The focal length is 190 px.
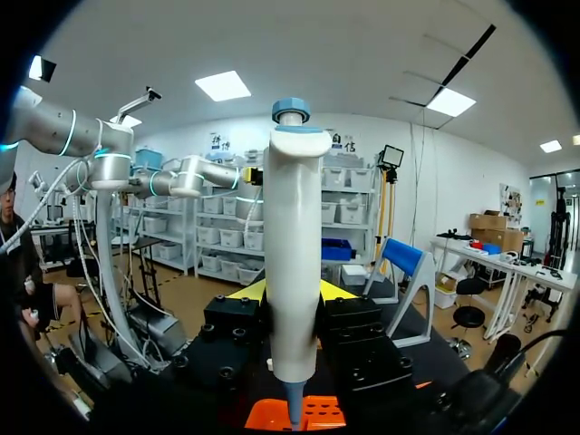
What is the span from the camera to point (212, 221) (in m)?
2.847

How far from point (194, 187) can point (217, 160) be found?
8.026 ft

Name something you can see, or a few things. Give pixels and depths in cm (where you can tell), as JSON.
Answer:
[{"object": "bin", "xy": [313, 414]}, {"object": "stand", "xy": [403, 258], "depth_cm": 46.3}, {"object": "pipette", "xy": [294, 273]}]

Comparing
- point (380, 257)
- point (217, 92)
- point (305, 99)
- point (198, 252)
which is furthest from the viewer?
point (198, 252)

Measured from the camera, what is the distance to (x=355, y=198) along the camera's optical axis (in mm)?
1973

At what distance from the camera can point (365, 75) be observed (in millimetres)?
1644

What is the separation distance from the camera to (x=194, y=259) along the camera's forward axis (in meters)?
2.470

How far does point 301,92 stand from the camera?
2.207 m

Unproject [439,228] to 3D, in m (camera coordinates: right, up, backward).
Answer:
(2.364, -0.273, -2.454)

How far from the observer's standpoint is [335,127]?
105.01 inches

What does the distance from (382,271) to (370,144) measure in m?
1.821

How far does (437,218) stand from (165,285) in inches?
163.16

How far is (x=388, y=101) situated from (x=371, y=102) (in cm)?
25.6

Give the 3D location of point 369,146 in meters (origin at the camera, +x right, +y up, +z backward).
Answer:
(1.131, 0.989, -2.602)

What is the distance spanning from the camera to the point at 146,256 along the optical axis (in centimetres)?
265.9

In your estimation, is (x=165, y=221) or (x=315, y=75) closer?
(x=315, y=75)

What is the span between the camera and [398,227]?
255.1 cm

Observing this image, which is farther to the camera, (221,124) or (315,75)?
(221,124)
